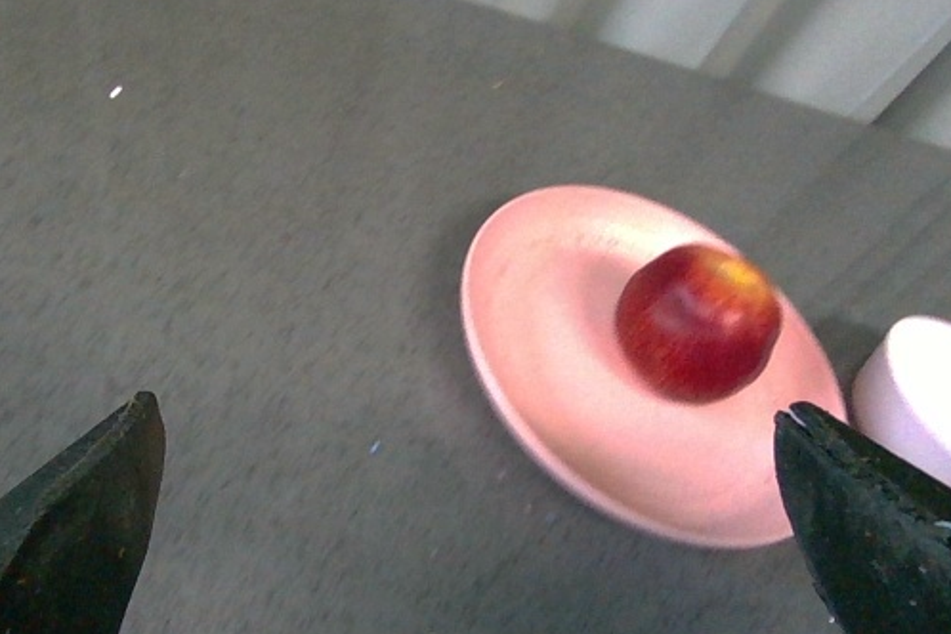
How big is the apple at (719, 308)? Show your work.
Real size ≈ 7.9 cm
Endpoints: (634, 366), (766, 278)
Size in pixels = √((766 − 634)² + (366 − 278)²) = 159 px
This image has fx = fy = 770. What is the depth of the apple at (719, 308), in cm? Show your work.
Depth = focal length × real size ÷ size in pixels = 770 × 7.9 ÷ 159 = 38.3 cm
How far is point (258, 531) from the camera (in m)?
0.300
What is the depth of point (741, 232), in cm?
53.9
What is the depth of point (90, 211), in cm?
38.2
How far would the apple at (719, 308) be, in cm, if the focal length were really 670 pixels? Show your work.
Depth = focal length × real size ÷ size in pixels = 670 × 7.9 ÷ 159 = 33.3 cm
